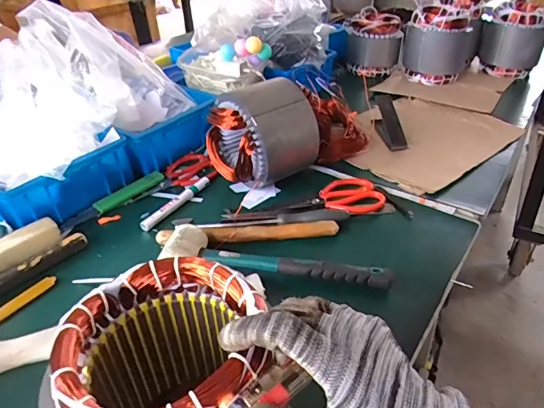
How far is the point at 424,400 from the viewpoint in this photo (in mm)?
252

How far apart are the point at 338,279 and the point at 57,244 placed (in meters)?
0.377

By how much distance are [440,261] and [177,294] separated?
36.8cm

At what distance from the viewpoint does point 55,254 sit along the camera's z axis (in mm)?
588

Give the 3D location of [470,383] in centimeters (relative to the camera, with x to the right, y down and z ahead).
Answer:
(55.8, 50.6, 117.1)

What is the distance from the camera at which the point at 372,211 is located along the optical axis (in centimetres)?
63.3

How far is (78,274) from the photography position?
0.575 metres

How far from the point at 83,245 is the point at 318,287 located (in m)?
0.329

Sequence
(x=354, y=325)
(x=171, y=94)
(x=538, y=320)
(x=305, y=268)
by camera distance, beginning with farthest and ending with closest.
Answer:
(x=538, y=320)
(x=171, y=94)
(x=305, y=268)
(x=354, y=325)

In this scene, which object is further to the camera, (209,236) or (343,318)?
(209,236)

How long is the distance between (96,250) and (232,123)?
258mm

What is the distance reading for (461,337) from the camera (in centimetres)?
126.4

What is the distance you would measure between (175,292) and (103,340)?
0.191 feet

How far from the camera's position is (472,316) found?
1.326 meters

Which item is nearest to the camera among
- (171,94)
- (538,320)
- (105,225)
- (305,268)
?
(305,268)

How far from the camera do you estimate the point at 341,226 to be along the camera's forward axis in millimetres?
613

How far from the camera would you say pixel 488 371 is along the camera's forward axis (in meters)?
1.187

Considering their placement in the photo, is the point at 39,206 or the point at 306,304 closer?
the point at 306,304

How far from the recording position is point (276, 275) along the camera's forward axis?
0.535 meters

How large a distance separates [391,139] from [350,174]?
14.1 centimetres

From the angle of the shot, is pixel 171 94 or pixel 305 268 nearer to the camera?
pixel 305 268

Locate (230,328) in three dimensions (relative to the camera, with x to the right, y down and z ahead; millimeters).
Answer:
(-24, 74, 259)

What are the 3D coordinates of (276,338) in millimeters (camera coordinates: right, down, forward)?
(3, 76, 243)
